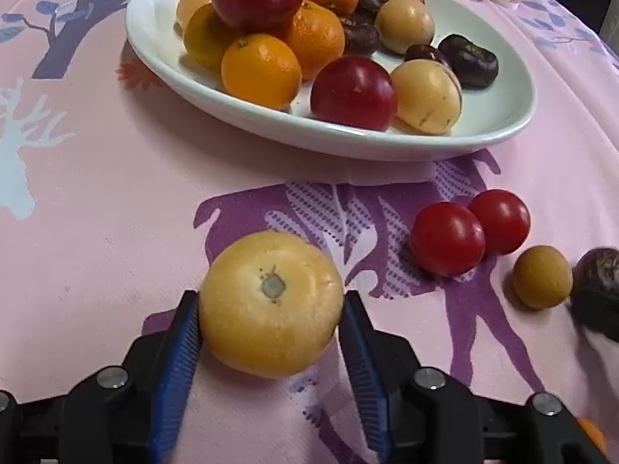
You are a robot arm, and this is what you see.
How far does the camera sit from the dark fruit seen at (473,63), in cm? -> 21.6 cm
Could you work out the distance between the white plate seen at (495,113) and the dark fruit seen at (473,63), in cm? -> 3.7 cm
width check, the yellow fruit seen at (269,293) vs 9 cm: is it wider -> Nope
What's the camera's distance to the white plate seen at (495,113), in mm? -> 204 mm
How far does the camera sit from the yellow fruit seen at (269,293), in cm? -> 10.5 cm
